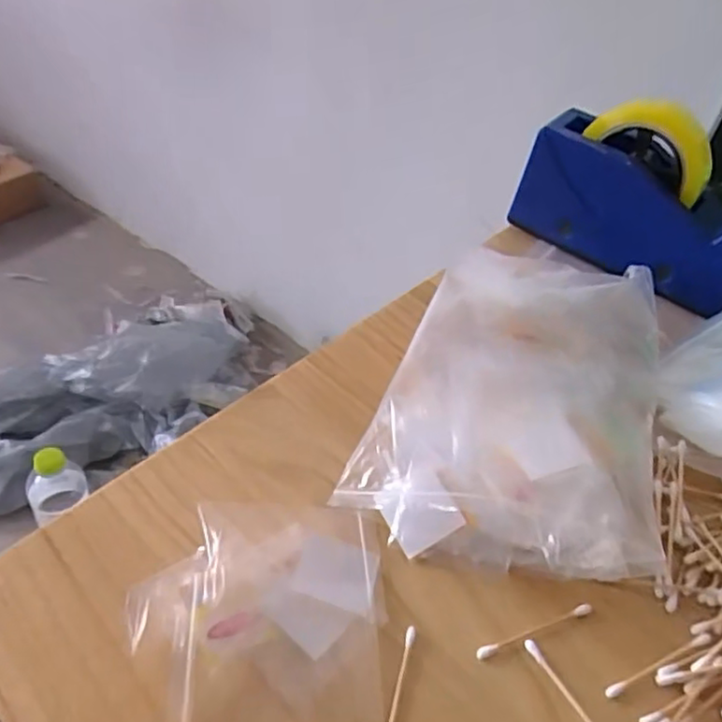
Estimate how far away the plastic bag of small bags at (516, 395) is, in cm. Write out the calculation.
Opposite edges: (329, 498), (652, 498)
Real size ~ 21.5 cm
Apparent size = 652 - 329 = 323 px
Focal length ~ 650 px
Depth = focal length * real size / apparent size = 650 * 21.5 / 323 = 43.3 cm
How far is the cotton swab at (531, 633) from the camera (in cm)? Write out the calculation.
Opposite edges: (475, 656), (591, 606)
Real size ~ 6.6 cm
Apparent size = sqrt((591 - 475)**2 + (656 - 606)**2) = 126 px
Depth = focal length * real size / apparent size = 650 * 6.6 / 126 = 34.0 cm
